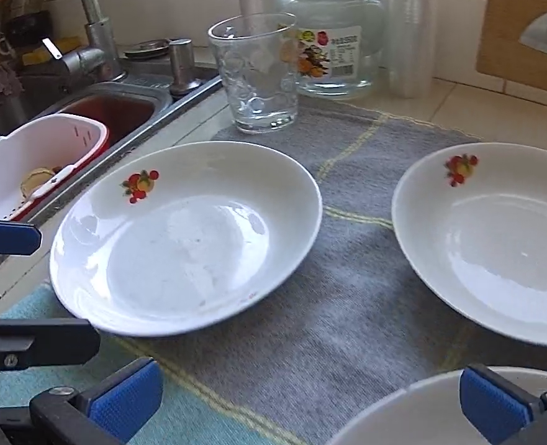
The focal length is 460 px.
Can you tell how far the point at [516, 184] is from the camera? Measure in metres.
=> 0.309m.
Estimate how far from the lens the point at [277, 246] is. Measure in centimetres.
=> 29.3cm.
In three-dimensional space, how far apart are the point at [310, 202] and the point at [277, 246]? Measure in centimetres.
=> 3.4cm.
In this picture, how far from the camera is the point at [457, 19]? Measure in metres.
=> 0.437m.
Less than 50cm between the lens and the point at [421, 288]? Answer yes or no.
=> Yes.
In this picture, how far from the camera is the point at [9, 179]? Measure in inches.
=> 21.2in.
